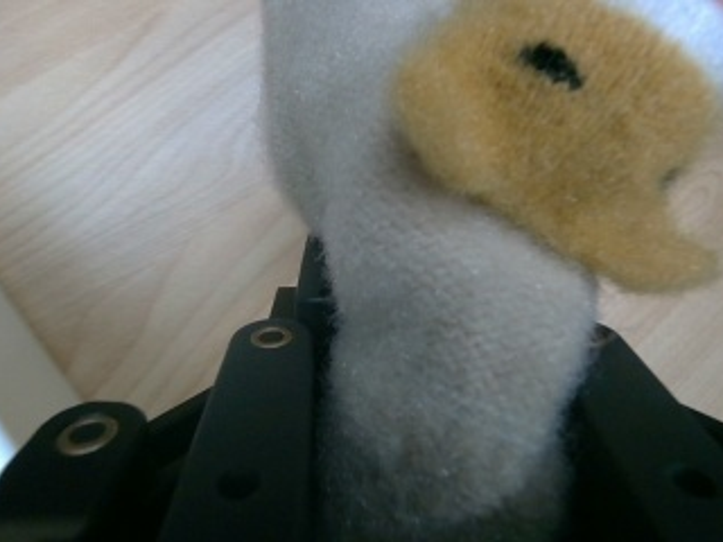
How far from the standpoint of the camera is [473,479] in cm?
6.4

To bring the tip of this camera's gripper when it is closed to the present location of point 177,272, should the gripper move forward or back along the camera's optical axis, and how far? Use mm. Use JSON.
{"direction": "forward", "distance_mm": 107}

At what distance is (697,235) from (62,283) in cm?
31.6

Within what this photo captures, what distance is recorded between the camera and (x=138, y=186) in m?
0.217

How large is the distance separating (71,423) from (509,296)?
6.0 centimetres

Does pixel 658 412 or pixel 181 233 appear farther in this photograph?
pixel 181 233

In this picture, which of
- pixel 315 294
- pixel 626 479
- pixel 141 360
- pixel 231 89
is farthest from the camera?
pixel 231 89

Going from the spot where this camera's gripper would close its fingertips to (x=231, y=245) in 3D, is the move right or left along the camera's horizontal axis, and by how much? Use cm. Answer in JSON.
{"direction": "left", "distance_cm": 6.4}

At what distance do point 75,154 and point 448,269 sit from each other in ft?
0.687

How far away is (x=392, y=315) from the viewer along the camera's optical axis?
0.068 m

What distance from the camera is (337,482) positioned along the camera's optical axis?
0.232ft

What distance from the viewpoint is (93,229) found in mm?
211

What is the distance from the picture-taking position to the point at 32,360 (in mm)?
187

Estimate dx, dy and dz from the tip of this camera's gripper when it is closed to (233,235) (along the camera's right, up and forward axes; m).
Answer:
(-0.063, 0.011, 0.114)

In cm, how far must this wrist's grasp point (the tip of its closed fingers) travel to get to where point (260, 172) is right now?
13.7

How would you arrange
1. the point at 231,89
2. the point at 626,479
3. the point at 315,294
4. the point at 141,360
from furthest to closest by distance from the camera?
the point at 231,89 > the point at 141,360 > the point at 315,294 > the point at 626,479

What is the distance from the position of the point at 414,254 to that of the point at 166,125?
19.6 cm

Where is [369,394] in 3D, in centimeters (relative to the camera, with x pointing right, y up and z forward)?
(0.1, -1.8, 7.0)

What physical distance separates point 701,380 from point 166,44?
0.316 meters

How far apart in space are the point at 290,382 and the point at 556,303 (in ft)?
0.125

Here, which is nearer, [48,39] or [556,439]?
[556,439]

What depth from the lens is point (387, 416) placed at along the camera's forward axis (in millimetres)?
68

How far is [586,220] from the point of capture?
63mm

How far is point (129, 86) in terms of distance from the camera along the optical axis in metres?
0.223

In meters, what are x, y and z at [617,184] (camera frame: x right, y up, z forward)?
(0.032, 0.011, 0.061)

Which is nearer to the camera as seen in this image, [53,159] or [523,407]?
[523,407]

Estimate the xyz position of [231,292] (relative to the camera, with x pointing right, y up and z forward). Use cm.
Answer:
(-5.7, -1.0, 21.7)
